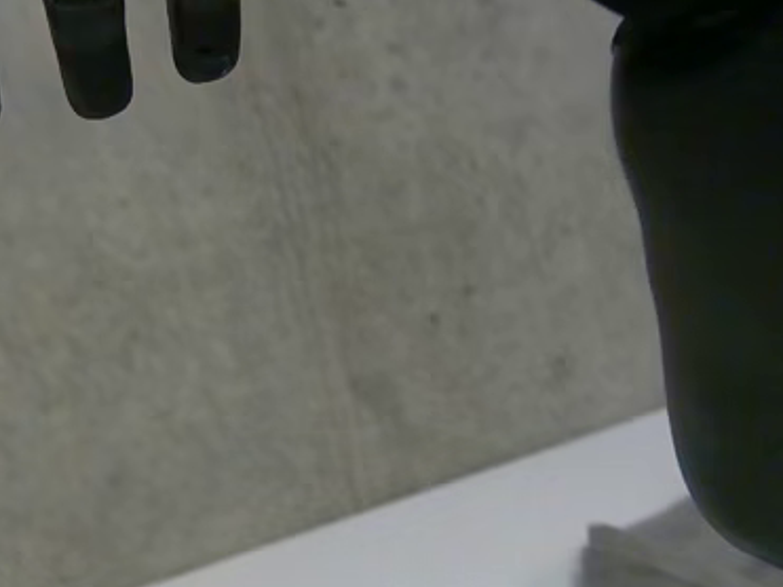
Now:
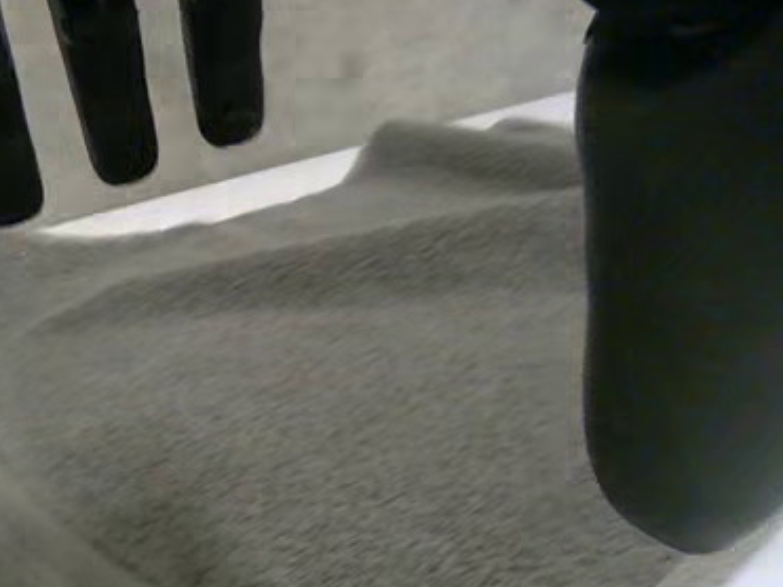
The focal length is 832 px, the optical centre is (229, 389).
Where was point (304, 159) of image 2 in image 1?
[516, 458]
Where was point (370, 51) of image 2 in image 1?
[581, 348]
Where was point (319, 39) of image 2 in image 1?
[528, 343]
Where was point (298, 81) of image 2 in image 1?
[508, 385]
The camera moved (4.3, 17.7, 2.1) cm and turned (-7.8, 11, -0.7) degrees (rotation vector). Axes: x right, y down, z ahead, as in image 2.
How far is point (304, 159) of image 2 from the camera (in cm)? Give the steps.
Same point in image 1: (516, 458)
Lens distortion: small
With the camera's turn undone = (516, 458) rotated by (7.8, -11, 0.7) degrees = (346, 346)
Parallax in y = 346 − 159 = 187 px
Pixels from centre = 346 − 389 = -43 px
Depth = (focal length × move down − pixels from centre × move ahead) ÷ parallax = (832 × 17.7 − (-43) × 2.1) ÷ 187 = (14726.4 − (-90.3)) ÷ 187 = 14816.7 ÷ 187 = 79.2 cm
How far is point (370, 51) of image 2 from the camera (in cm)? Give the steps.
Same point in image 1: (581, 348)
Lens distortion: small
With the camera's turn undone = (581, 348) rotated by (7.8, -11, 0.7) degrees = (410, 242)
Parallax in y = 242 − 51 = 191 px
Pixels from centre = 242 − 389 = -147 px
Depth = (focal length × move down − pixels from centre × move ahead) ÷ parallax = (832 × 17.7 − (-147) × 2.1) ÷ 191 = (14726.4 − (-308.7)) ÷ 191 = 15035.1 ÷ 191 = 78.7 cm
